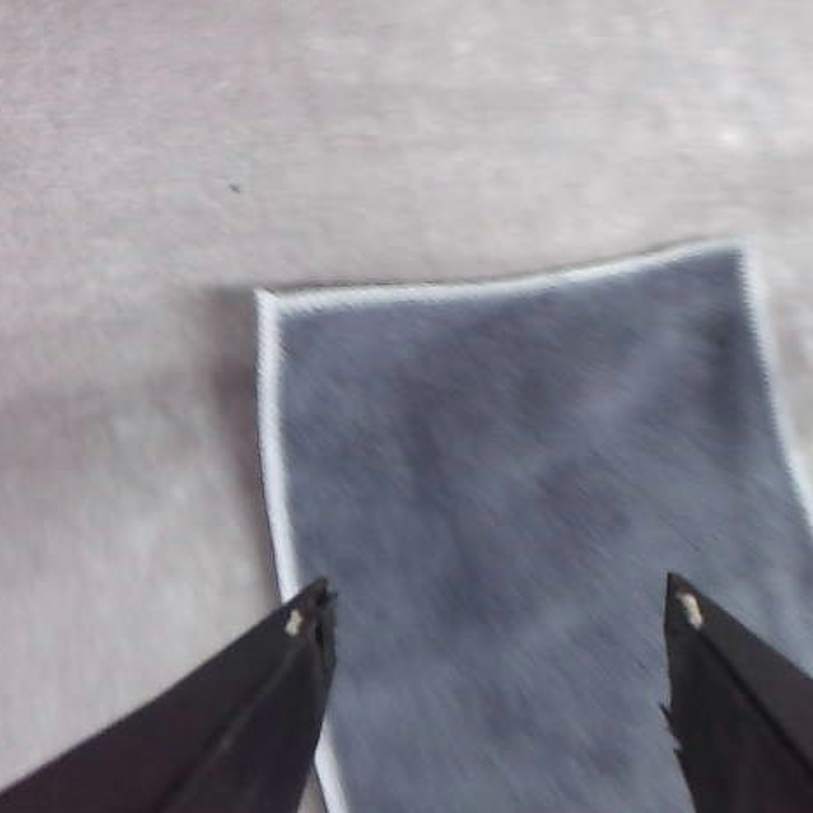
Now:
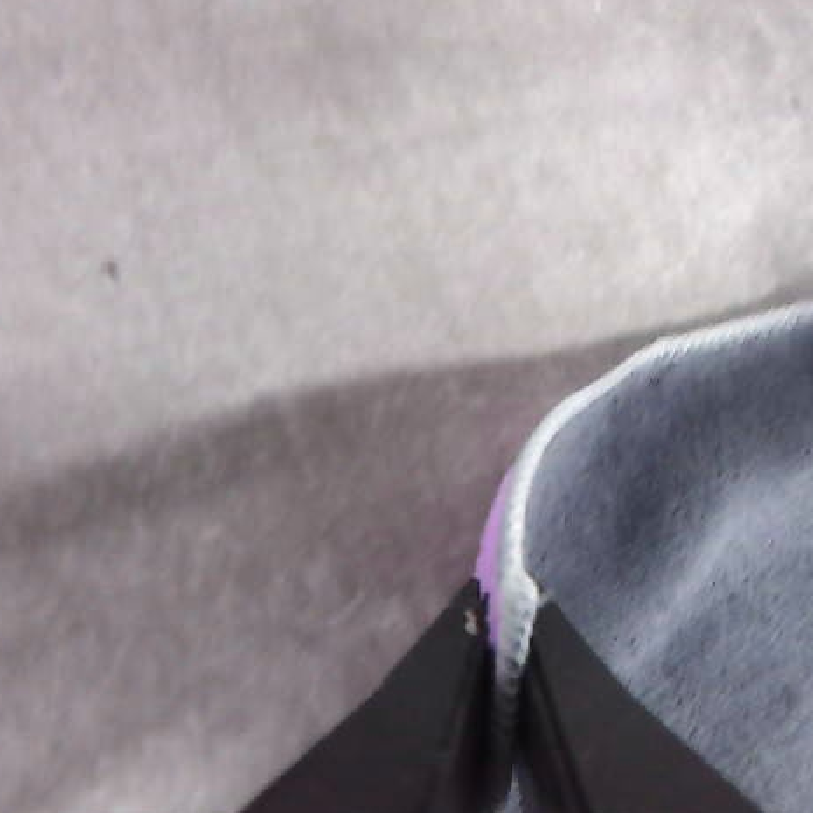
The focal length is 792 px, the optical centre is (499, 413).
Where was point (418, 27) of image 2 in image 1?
[439, 88]
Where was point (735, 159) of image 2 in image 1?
[639, 195]
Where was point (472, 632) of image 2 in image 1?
on the gripper
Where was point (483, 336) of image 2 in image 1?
[455, 270]
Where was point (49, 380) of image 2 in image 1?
[213, 246]
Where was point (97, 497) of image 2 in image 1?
[230, 310]
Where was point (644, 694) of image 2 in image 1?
[527, 492]
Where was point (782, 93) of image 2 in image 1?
[680, 158]
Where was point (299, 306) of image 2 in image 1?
[349, 233]
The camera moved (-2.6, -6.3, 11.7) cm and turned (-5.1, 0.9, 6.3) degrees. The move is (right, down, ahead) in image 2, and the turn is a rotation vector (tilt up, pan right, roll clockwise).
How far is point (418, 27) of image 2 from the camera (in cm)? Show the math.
Same point in image 1: (439, 88)
Lens distortion: small
Without the rotation = (439, 88) rotated by (5.1, -0.9, -6.3) degrees = (383, 12)
Shift in x = 383 - 418 = -35 px
Pixels from centre = 383 - 499 = -116 px
Depth = (focal length * move right - pixels from centre * move ahead) / shift = (792 * (-2.6) - (-116) * 11.7) / (-35) = (-2059.2 - (-1357.2)) / (-35) = -702 / (-35) = 20.1 cm
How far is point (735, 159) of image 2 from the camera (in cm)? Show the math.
Same point in image 1: (639, 195)
Lens distortion: small
Without the rotation = (639, 195) rotated by (5.1, -0.9, -6.3) degrees = (601, 104)
Shift in x = 601 - 735 = -134 px
Pixels from centre = 601 - 499 = 102 px
Depth = (focal length * move right - pixels from centre * move ahead) / shift = (792 * (-2.6) - 102 * 11.7) / (-134) = (-2059.2 - 1193.4) / (-134) = -3252.6 / (-134) = 24.3 cm
